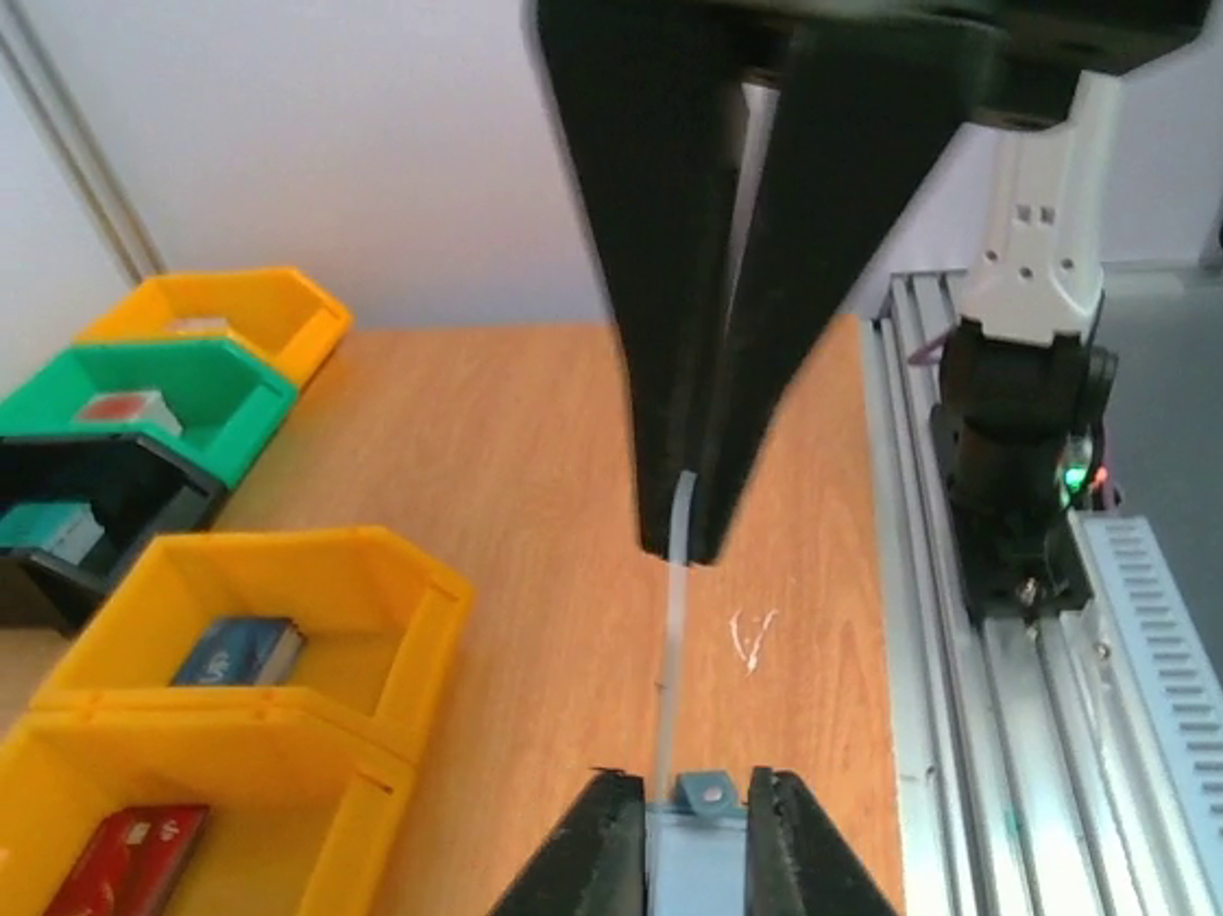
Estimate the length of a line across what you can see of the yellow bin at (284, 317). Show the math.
True size ≈ 19.0 cm
Opposite edges: (131, 293), (340, 337)
Size in pixels = √((340 - 131)² + (337 - 293)²) = 214 px
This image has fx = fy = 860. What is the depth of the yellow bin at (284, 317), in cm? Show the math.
Distance from the camera = focal length × true size / size in pixels = 860 × 19.0 / 214 = 76.4 cm
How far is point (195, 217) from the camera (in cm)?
80.0
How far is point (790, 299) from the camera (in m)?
0.103
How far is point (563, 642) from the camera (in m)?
0.502
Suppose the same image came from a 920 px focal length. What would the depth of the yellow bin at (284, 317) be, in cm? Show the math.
Distance from the camera = focal length × true size / size in pixels = 920 × 19.0 / 214 = 81.7 cm
